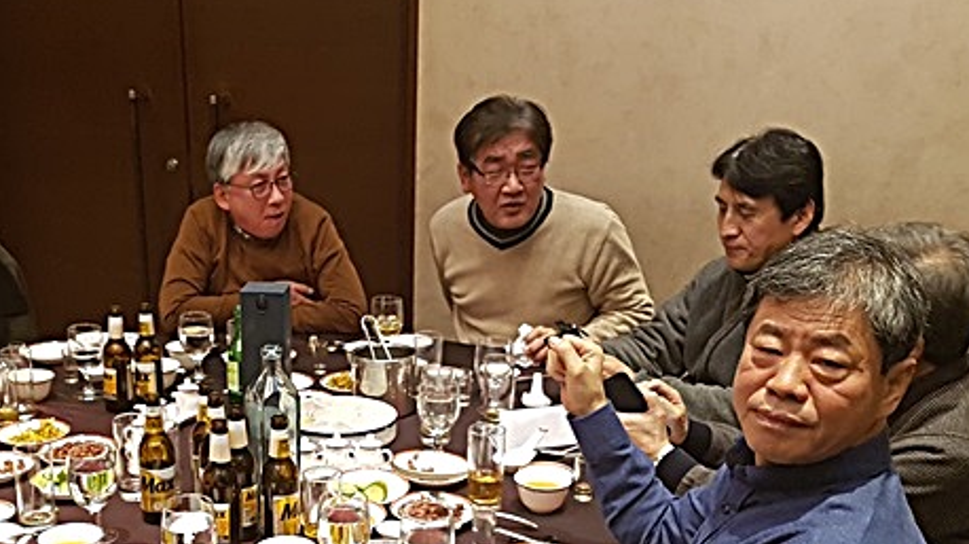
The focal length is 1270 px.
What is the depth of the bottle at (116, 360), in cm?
246.6
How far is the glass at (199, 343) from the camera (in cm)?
277.0
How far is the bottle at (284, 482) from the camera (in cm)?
199.5
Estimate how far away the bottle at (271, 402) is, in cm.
197.3
